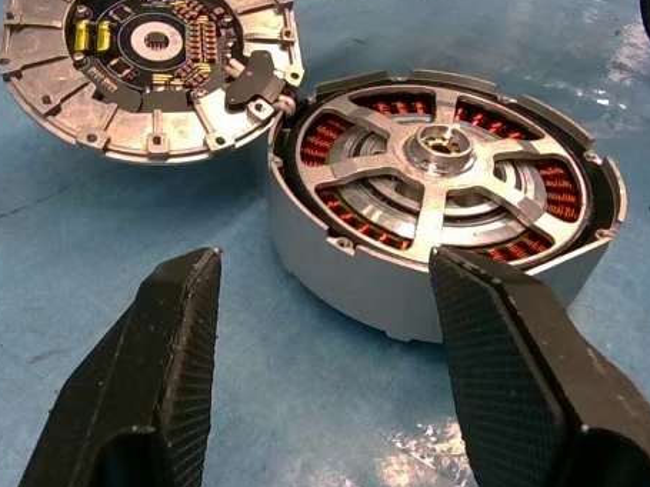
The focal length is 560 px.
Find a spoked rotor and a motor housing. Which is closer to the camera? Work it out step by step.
Spoked rotor: at (440, 147), depth ≈ 16.3 cm
Motor housing: at (350, 273), depth ≈ 14.2 cm
Compare the depths: 14.2 < 16.3
Answer: motor housing
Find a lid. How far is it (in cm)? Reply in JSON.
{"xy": [146, 39], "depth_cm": 17.8}
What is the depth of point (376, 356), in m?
0.159
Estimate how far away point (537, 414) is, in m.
0.065
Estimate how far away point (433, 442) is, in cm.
14.1
